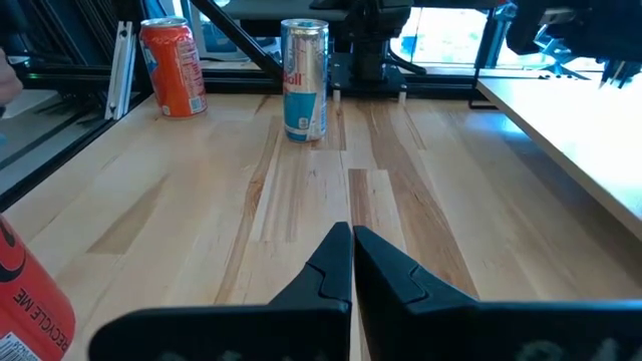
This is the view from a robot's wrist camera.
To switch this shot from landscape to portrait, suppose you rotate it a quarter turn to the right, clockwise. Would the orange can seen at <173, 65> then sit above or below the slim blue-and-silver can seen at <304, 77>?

Above.

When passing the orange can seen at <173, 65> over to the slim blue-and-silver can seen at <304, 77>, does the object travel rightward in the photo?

Yes.

